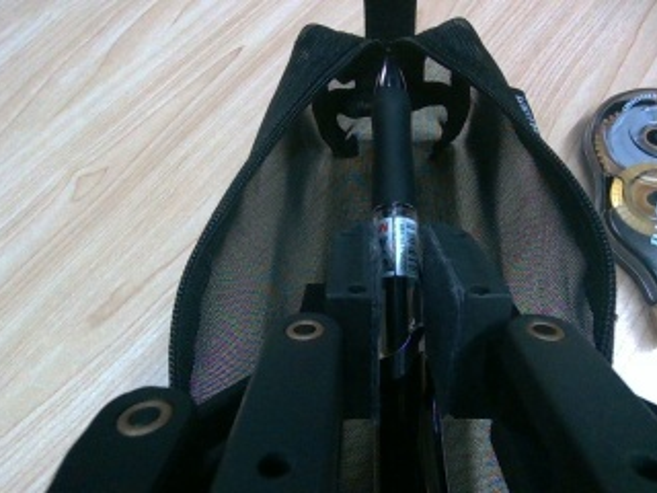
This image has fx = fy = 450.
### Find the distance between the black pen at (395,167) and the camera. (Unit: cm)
Close to 12.5 cm.

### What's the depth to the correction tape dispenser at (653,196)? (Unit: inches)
Estimated at 6.1 in.

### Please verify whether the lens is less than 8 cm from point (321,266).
No

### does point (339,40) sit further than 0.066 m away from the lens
Yes

